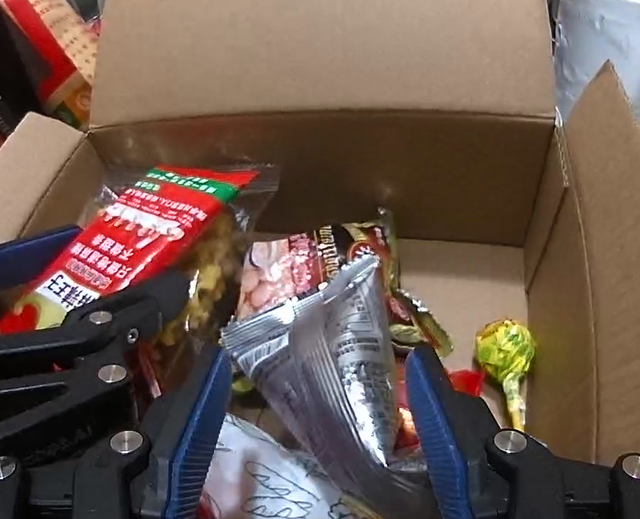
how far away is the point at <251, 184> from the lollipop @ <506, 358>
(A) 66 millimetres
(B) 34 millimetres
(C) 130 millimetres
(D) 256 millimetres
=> C
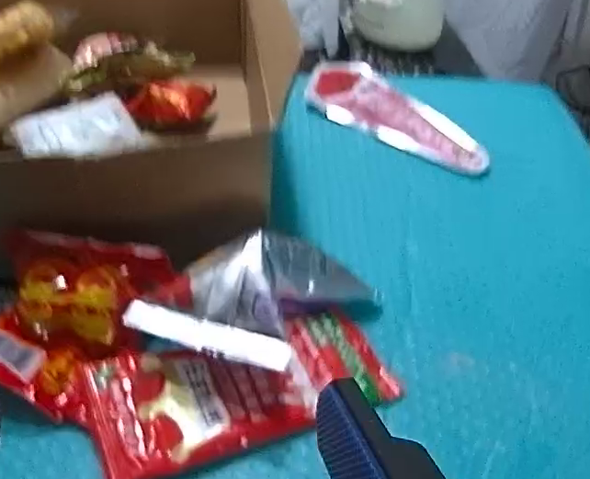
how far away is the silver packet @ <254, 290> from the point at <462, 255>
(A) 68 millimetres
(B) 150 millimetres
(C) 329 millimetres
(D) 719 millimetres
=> B
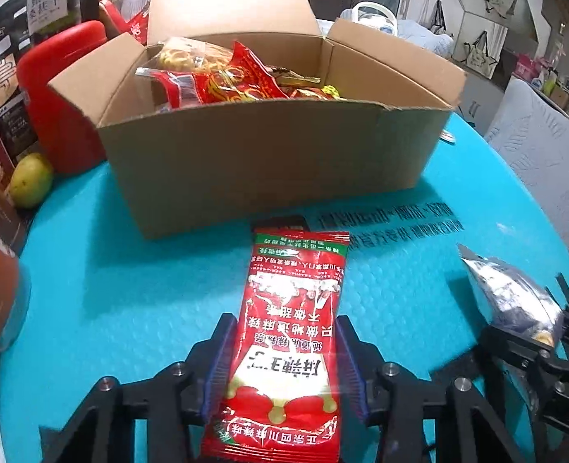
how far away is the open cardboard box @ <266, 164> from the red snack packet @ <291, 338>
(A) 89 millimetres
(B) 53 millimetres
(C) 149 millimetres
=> A
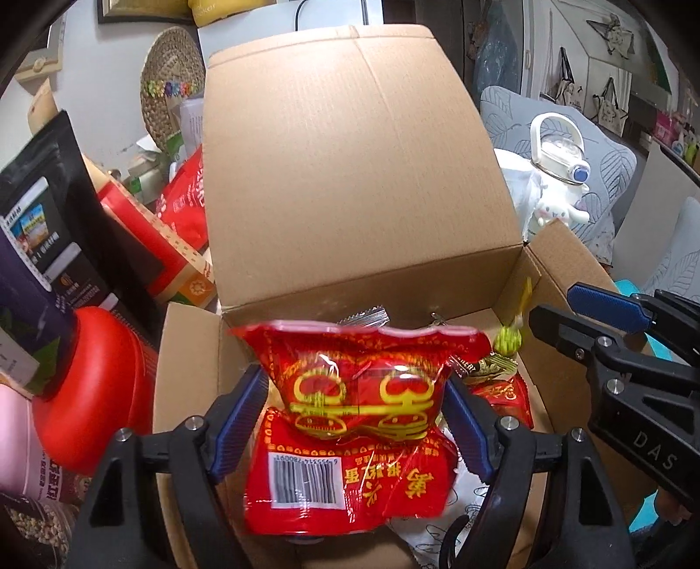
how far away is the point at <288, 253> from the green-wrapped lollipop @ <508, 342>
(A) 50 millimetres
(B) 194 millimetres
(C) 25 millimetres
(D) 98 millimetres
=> B
